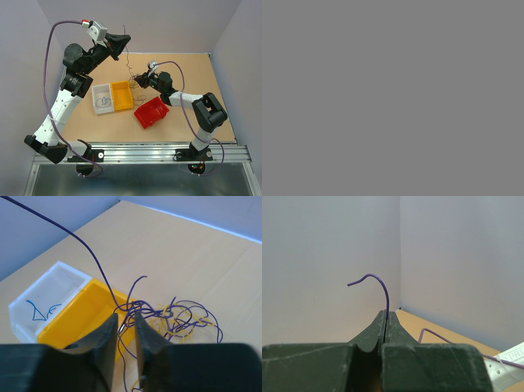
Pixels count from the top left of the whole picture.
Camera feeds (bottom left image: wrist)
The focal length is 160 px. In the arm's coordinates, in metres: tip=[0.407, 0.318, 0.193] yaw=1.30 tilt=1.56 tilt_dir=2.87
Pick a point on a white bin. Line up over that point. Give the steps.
White bin: pixel (62, 283)
Where the gripper would land: (148, 366)
Offset right in the image ≈ -0.184 m
Offset up in the image ≈ 0.180 m
Image right, in the arm's axes = (cos(yaw), sin(yaw)) = (cos(1.30), sin(1.30)) = (0.267, 0.964)
Image up, in the arm's axes = (-sin(yaw), cos(yaw)) = (-0.964, 0.267)
Move = offset right * image right + offset up * image up = -0.184 * (0.267, 0.964) + 0.180 * (-0.964, 0.267) = (-0.223, -0.129) m
Goal = tip + move = (0.407, 0.318) + (-0.223, -0.129) = (0.184, 0.189) m
Distance to move = sqrt((-0.223)^2 + (-0.129)^2) = 0.258 m
Already lined up (within 0.02 m)? 0.258 >= 0.02, so no
